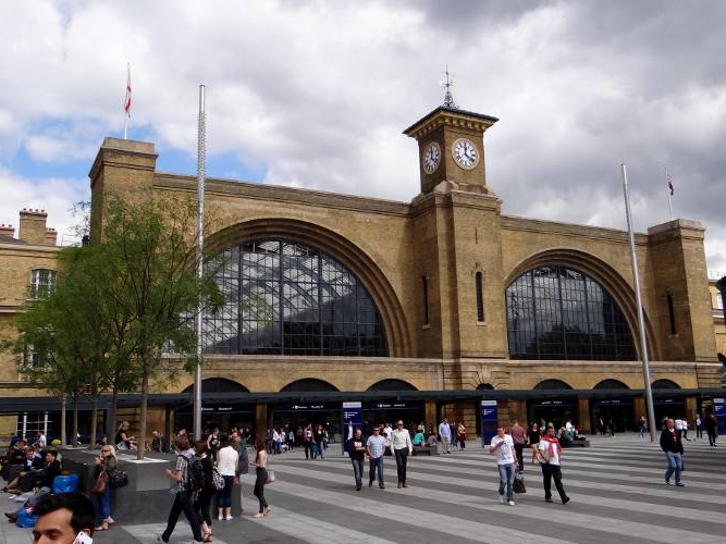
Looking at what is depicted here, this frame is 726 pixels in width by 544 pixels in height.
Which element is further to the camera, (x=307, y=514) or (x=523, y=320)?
(x=523, y=320)

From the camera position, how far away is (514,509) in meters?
13.1

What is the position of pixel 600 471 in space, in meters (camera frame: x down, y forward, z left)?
(5.66, 19.73, -6.72)

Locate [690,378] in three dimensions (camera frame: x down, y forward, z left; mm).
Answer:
(7646, 50375, -23575)

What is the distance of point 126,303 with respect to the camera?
16930 mm

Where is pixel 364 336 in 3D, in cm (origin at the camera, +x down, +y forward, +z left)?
(413, 4369, -6)

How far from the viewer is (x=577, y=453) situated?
27.3m

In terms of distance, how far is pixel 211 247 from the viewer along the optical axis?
22.5 metres

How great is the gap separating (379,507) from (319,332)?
28676 millimetres

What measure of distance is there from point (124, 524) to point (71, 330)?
10971 millimetres

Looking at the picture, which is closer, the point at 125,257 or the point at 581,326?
the point at 125,257

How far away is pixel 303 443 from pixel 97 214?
14618 mm

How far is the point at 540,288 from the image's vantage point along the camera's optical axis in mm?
50315

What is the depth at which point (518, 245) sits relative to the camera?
1901 inches

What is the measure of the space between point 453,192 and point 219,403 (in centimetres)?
1984

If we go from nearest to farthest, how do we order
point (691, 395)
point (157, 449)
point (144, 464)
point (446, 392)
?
point (144, 464), point (157, 449), point (446, 392), point (691, 395)

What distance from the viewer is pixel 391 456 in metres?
27.5

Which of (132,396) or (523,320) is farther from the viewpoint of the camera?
(523,320)

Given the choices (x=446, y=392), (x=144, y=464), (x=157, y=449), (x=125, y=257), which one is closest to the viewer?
(x=144, y=464)

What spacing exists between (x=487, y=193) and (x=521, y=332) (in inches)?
405

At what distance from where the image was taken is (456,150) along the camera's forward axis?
45507 mm

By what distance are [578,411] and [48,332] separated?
105 feet

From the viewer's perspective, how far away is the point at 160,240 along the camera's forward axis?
56.0 feet
